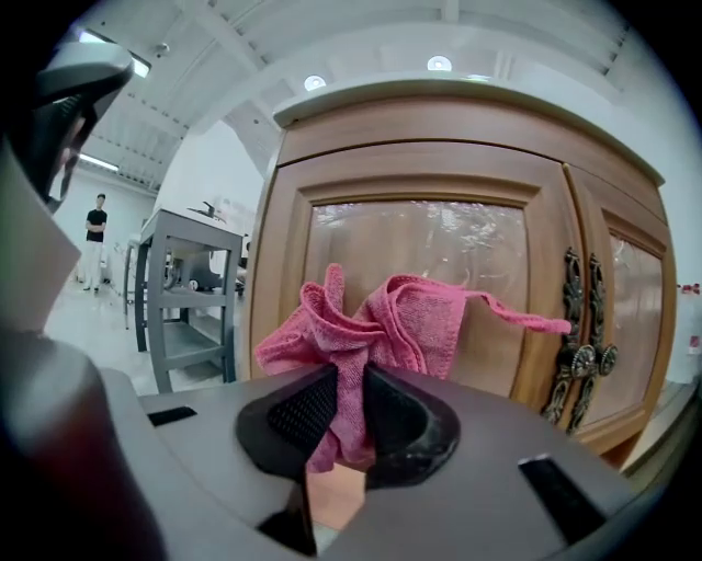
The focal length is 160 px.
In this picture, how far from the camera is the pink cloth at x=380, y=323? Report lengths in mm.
approx. 101 mm
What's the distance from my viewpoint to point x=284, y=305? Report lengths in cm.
approx. 14 cm
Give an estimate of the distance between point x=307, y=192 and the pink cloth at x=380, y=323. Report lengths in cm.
approx. 13 cm
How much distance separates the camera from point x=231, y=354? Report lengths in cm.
approx. 68 cm
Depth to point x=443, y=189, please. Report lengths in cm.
approx. 10 cm
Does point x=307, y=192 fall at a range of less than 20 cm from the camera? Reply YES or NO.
YES
